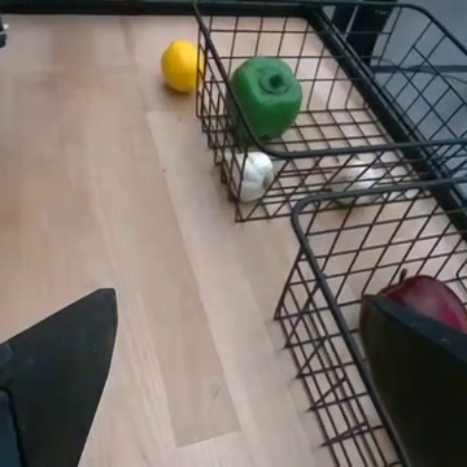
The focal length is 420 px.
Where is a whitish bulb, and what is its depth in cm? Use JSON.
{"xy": [251, 167], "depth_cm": 39.6}
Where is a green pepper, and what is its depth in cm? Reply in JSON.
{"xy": [266, 86], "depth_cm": 42.8}
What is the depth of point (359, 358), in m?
0.228
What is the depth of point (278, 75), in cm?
43.3
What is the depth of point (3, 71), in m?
0.484
